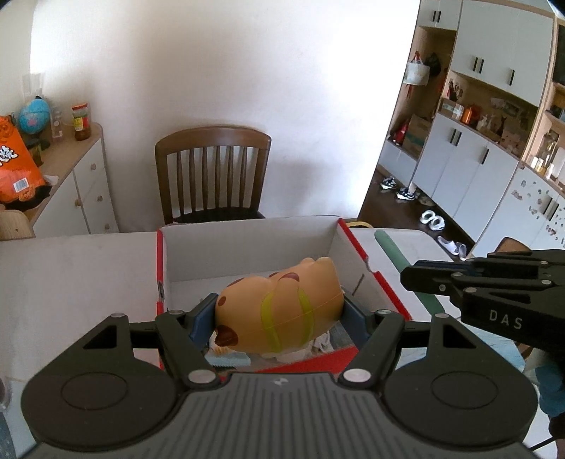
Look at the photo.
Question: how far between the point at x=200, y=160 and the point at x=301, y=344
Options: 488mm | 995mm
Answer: 995mm

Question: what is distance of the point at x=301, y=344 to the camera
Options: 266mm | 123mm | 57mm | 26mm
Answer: 123mm

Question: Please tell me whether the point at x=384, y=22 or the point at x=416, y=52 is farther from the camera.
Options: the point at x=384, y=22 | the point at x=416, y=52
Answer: the point at x=416, y=52

